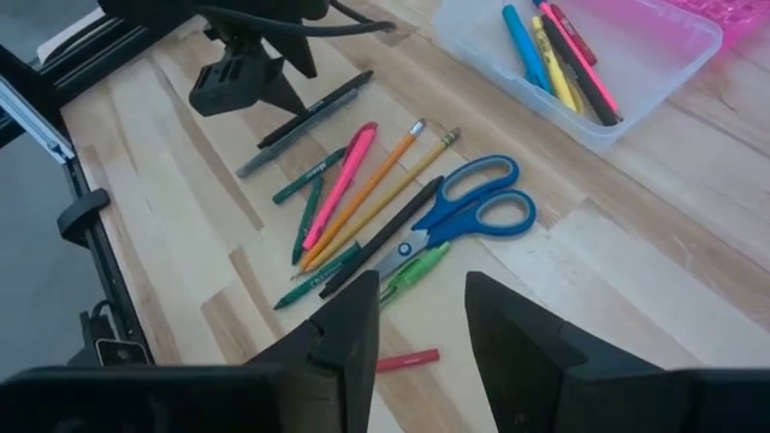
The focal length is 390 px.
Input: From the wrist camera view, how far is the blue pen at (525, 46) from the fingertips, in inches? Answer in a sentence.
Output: Measured at the fingertips, my distance to the blue pen at (525, 46) is 13.3 inches.
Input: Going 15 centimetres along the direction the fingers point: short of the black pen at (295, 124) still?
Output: Yep.
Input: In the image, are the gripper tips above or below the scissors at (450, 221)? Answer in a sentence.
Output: The gripper tips appear below the scissors at (450, 221) in the image.
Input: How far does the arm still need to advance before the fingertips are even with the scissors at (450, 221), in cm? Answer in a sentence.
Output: The forward distance from the fingertips along the approach axis to the scissors at (450, 221) is 20.1 centimetres.
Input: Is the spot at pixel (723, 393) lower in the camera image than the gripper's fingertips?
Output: Yep.
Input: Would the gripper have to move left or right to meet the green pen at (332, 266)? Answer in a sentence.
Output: Relative to my fingers, the green pen at (332, 266) is on my left.
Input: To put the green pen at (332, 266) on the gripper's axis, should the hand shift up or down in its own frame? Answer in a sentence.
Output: In the gripper's frame, the vertical direction toward the green pen at (332, 266) is down.
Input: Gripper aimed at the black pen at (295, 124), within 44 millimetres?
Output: Nope.
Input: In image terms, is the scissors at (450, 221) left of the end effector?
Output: Nope.
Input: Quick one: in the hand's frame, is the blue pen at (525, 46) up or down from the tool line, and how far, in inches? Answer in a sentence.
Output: For the arm to point straight at the blue pen at (525, 46), its up/down shift in the gripper's own frame is 3.2 inches up.
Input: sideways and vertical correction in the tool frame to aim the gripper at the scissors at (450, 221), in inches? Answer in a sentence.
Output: In the gripper's frame, pointing the fingers straight at the scissors at (450, 221) calls for a shift of 1.6 inches to the right and 2.3 inches down.
